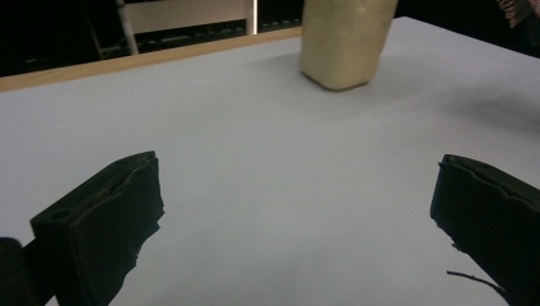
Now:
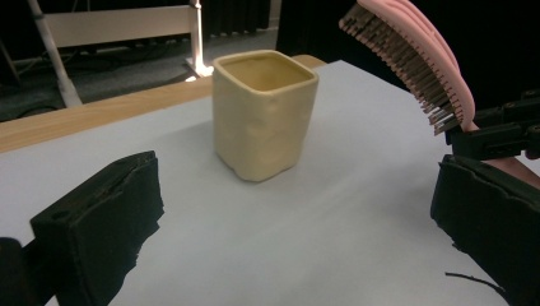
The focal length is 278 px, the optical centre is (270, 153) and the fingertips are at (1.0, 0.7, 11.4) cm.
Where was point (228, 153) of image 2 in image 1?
[315, 64]
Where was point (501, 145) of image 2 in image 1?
out of view
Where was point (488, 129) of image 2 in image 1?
out of view
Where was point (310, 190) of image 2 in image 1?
[385, 99]
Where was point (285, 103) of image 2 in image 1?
[373, 6]
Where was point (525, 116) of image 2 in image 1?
out of view
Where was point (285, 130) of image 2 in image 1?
[369, 36]
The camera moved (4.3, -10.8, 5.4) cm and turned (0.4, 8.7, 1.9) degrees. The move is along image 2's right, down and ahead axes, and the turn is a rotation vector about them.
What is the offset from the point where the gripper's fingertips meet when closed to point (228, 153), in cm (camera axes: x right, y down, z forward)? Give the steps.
Same point in image 1: (315, 64)
Lens distortion: small
With the camera's turn undone = (315, 64) rotated by (-0.4, -8.7, -1.9) degrees = (269, 66)
Shift in y = 66 − 153 = -87 px
Pixels from centre = 66 − 153 = -87 px
Depth = (focal length × move down − pixels from centre × move ahead) / shift = (278 × (-10.8) − (-87) × 5.4) / (-87) = (-3002.4 − (-469.8)) / (-87) = -2532.6 / (-87) = 29.1 cm
Right of the camera = (x − centre x) × depth / focal length = (228 − 270) × 29.1 / 278 = -4.4 cm
Down from the camera = (y − centre y) × depth / focal length = (153 − 153) × 29.1 / 278 = 0.0 cm
From the fingertips = (right, down, depth) − fingertips = (-4.4, 0.0, 29.1) − (1.0, 0.7, 11.4) = (-5.4, -0.7, 17.7) cm
Would closing now pinch that exact spot? no
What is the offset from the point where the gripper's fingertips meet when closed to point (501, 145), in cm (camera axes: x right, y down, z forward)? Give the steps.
Same point in image 1: out of view, so can't triangulate
Depth by eye ≈ 19.4 cm
Right of the camera ≈ 16.4 cm
Down from the camera ≈ -0.5 cm
From the fingertips = (right, down, depth) − fingertips = (16.4, -0.5, 19.4) − (1.0, 0.7, 11.4) = (15.4, -1.2, 8.0) cm
Would closing now pinch that exact spot? no
